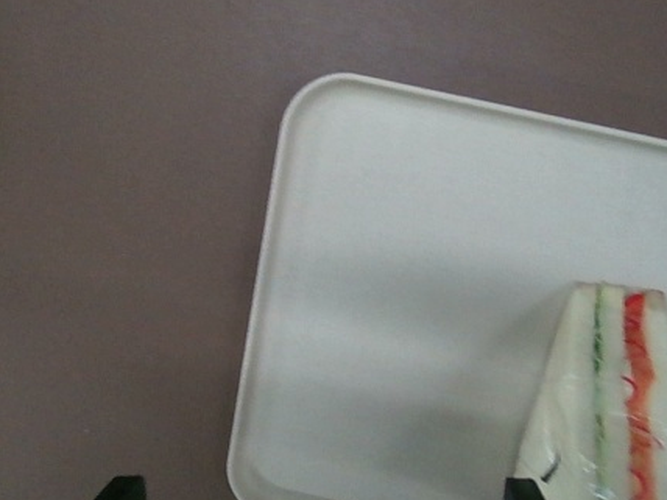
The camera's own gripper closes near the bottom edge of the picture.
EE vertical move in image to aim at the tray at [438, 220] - Up
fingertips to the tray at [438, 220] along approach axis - 17.5 cm
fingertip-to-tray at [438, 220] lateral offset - Right 4.7 cm
